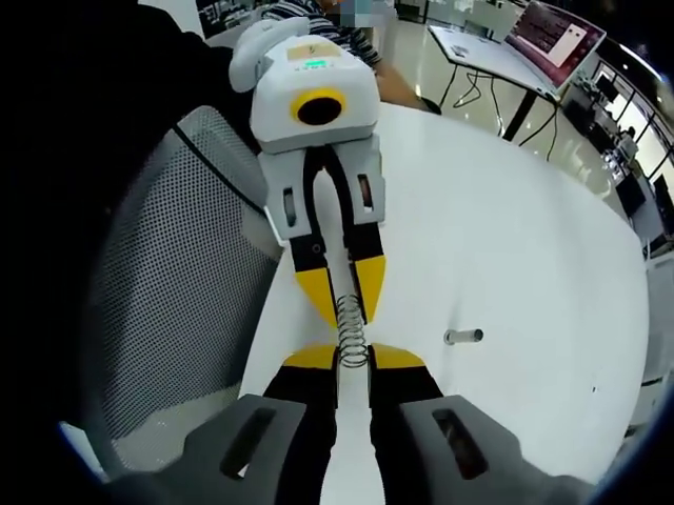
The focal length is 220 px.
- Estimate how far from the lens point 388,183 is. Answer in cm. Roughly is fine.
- Point 388,183 lies at roughly 29 centimetres from the camera.
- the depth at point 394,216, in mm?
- From the lens, point 394,216 is about 272 millimetres away.
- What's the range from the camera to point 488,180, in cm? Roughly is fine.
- The z-distance from the camera to point 488,180 is 30 centimetres.
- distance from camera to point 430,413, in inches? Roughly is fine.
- Measured from the camera, point 430,413 is 2 inches away.
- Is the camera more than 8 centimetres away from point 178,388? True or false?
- true
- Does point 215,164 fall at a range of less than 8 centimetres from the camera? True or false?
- false
